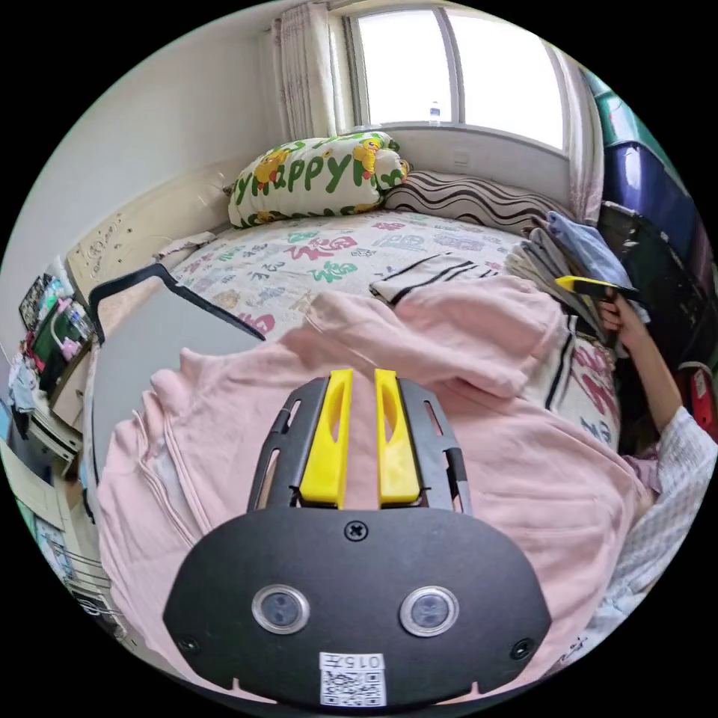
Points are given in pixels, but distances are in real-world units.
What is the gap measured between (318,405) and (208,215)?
181.3 cm

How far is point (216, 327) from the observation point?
356mm

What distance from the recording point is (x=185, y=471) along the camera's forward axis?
6.40 inches

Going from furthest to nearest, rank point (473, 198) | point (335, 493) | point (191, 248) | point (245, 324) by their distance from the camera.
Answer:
1. point (191, 248)
2. point (473, 198)
3. point (245, 324)
4. point (335, 493)

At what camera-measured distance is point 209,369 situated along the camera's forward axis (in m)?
0.24

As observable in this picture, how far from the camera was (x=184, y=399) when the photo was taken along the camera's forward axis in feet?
0.73

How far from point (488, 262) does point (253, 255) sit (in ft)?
2.47

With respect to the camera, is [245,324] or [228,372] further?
[245,324]

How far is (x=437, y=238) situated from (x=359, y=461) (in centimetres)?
68.7

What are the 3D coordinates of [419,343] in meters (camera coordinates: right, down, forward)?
(0.063, -0.025, 0.227)

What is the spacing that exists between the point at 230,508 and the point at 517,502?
0.26m

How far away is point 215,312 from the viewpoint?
15.96 inches

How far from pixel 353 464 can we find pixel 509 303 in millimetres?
314

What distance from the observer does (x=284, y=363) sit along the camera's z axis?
0.815 feet

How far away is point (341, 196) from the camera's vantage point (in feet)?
2.60

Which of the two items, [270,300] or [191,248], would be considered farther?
[191,248]

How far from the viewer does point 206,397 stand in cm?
22.5

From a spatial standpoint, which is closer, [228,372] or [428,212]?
[228,372]

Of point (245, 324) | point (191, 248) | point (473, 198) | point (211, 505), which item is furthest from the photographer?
point (191, 248)

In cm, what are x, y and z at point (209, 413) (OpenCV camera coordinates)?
(-18.6, 5.8, 21.2)

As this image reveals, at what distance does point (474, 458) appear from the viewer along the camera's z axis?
0.16 m

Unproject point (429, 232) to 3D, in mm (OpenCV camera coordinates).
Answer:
(232, -466, 623)

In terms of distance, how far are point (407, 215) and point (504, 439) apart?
0.99m
